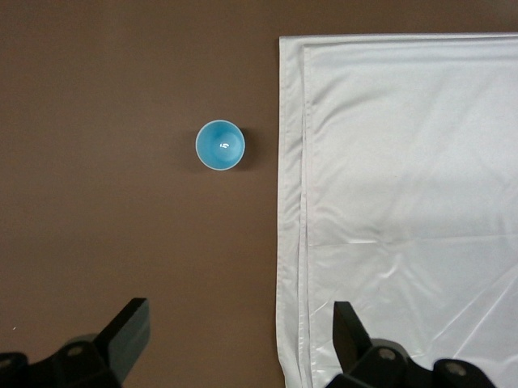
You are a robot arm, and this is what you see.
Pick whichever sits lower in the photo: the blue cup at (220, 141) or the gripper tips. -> the gripper tips
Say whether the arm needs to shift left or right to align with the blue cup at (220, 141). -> left
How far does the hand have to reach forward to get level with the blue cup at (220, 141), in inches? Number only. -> 16.1
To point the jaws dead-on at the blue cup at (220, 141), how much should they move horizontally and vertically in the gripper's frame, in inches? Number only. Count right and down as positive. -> [-2.5, -5.0]
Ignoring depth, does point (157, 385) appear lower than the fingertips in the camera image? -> yes
